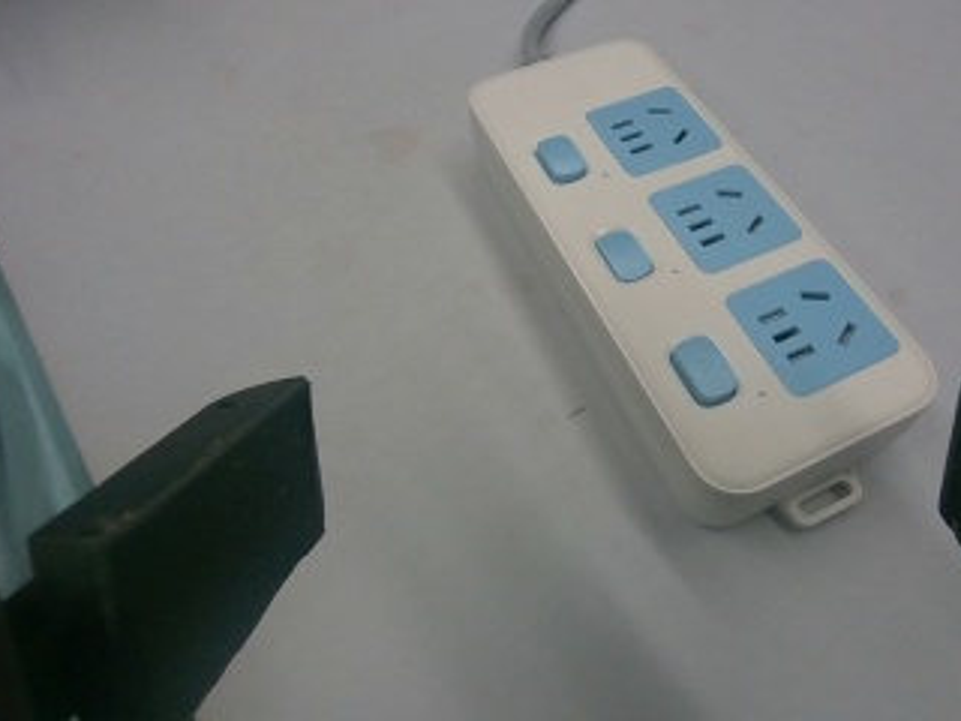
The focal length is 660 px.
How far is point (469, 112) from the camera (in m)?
0.219
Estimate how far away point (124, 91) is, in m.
0.268
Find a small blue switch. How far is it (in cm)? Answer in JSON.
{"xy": [698, 365], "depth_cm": 16.1}
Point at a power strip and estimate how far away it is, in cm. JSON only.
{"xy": [770, 377], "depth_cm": 16.1}
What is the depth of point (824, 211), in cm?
22.7
